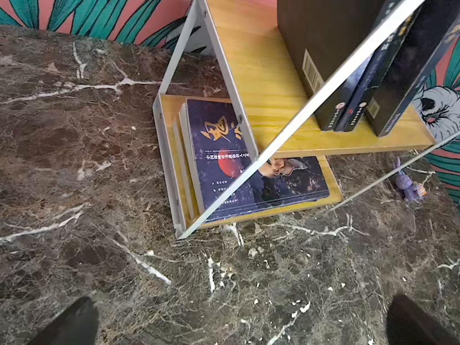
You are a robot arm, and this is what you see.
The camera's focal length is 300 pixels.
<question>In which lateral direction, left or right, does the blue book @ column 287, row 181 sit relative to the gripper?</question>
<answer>right</answer>
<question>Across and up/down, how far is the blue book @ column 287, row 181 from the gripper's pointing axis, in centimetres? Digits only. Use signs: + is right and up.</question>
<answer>(6.8, -14.8)</answer>
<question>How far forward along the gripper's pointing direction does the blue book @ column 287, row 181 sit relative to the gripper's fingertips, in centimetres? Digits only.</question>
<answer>29.3</answer>
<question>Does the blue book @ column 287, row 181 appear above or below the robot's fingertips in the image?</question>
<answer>above</answer>
